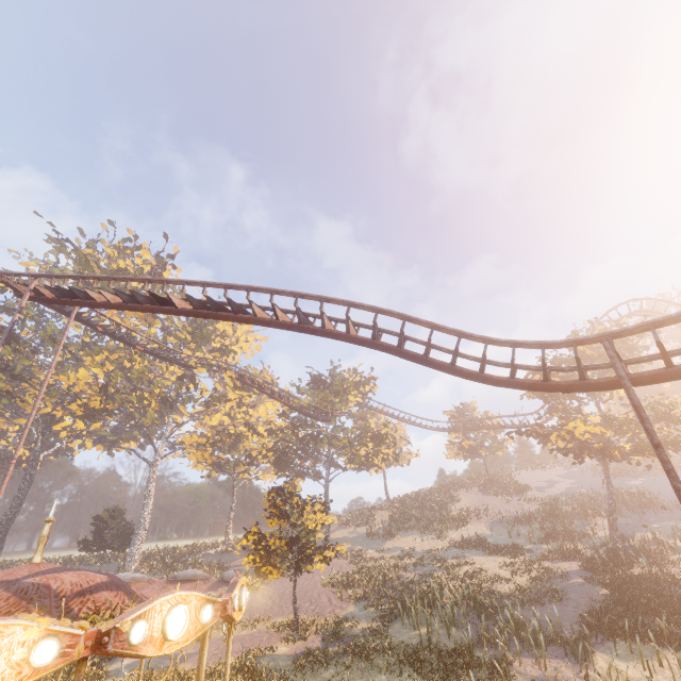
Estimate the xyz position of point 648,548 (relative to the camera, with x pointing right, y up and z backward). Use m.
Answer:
(19.82, -13.38, -21.91)

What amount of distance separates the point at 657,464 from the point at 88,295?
64.8 metres

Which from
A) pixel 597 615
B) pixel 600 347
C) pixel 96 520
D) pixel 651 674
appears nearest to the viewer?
pixel 651 674

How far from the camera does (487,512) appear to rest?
38844 millimetres

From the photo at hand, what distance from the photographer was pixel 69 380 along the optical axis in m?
33.2

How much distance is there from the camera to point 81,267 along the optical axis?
144 ft

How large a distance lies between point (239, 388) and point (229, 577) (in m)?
33.7

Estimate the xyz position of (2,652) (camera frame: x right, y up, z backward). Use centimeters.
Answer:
(-345, -319, -348)

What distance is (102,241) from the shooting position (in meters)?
43.9

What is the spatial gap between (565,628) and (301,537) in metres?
12.7

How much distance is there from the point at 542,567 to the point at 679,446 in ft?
38.5

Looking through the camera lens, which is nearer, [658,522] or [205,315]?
[205,315]

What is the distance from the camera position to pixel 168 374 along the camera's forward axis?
42000mm

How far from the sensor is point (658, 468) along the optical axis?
143ft

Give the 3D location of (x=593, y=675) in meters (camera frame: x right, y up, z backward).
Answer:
(8.57, -11.35, -11.55)

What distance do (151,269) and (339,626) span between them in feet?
159

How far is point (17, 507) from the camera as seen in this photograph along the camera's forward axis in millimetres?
35406

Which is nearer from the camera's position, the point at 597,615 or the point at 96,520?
the point at 597,615

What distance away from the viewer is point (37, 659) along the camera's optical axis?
356 cm

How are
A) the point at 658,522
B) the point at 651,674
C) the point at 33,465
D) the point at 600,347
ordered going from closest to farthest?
the point at 651,674 < the point at 600,347 < the point at 658,522 < the point at 33,465

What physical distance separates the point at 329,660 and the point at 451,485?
136ft

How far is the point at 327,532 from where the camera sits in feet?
115
